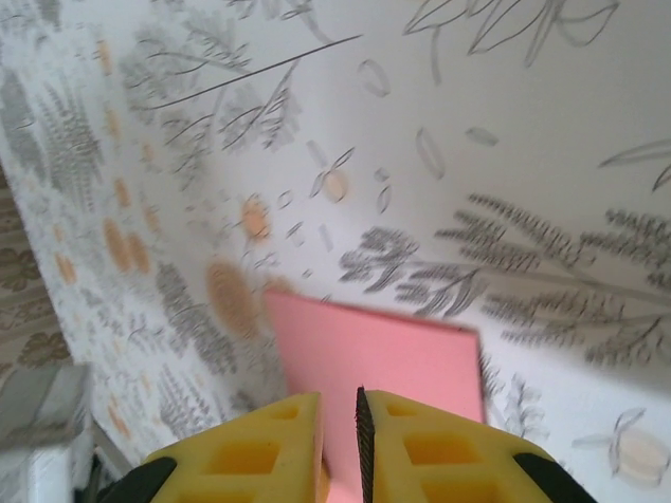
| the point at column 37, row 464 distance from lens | 11.8cm |
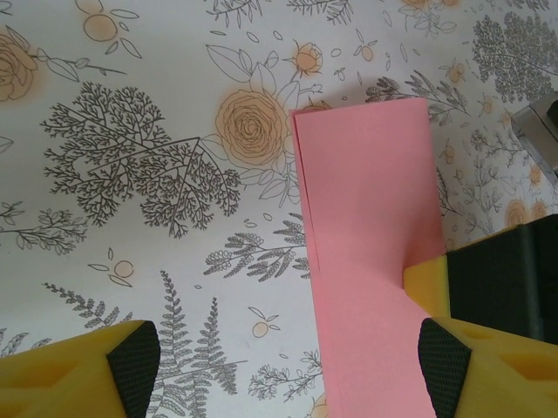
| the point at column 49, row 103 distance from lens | 13.2cm |
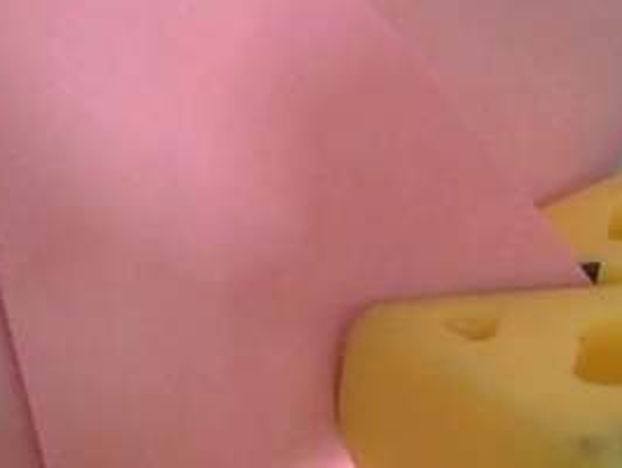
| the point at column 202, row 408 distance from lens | 8.0cm |
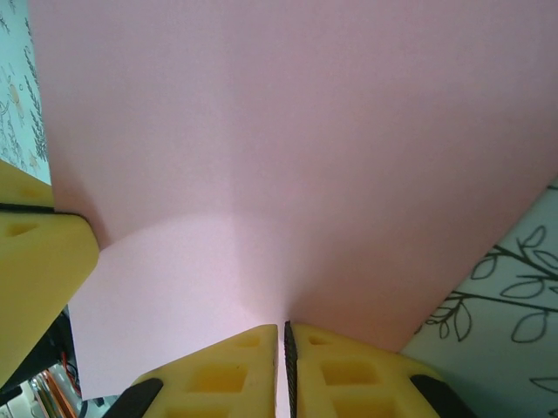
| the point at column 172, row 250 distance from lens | 9.5cm |
